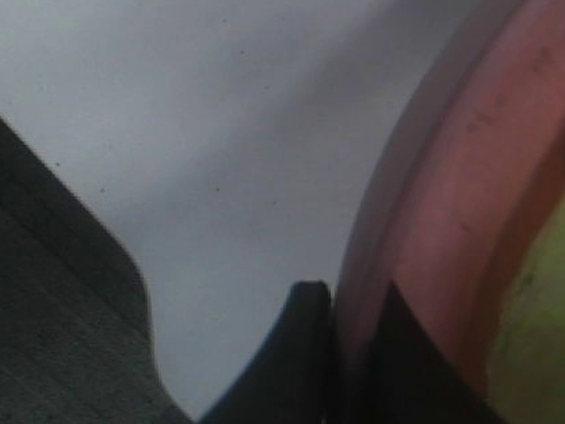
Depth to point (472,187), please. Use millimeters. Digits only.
114
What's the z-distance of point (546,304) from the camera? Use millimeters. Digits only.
118
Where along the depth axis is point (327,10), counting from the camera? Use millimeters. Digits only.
229
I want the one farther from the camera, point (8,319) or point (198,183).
point (8,319)
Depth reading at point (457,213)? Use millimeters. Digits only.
115
